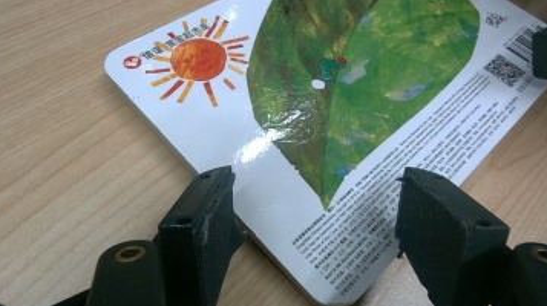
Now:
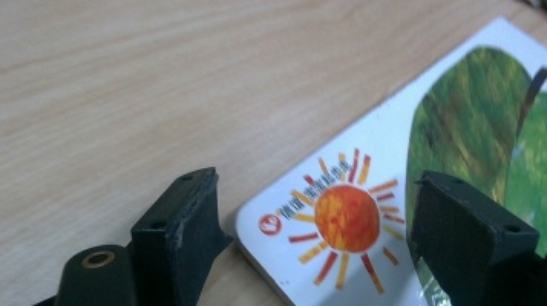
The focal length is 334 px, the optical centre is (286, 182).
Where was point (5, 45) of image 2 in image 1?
out of view
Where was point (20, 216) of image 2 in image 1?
out of view
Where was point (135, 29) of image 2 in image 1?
out of view
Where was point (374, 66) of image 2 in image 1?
out of view
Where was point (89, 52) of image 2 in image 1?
out of view
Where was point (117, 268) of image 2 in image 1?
on the gripper
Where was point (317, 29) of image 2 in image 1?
out of view
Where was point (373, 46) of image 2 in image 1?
out of view
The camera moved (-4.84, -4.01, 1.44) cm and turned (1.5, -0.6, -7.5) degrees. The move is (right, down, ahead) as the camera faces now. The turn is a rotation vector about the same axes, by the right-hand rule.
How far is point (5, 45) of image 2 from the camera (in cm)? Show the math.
Same point in image 1: out of view, so can't triangulate
Depth by eye ≈ 13.1 cm
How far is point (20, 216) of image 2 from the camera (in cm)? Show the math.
Same point in image 1: out of view, so can't triangulate
Depth by eye ≈ 10.1 cm
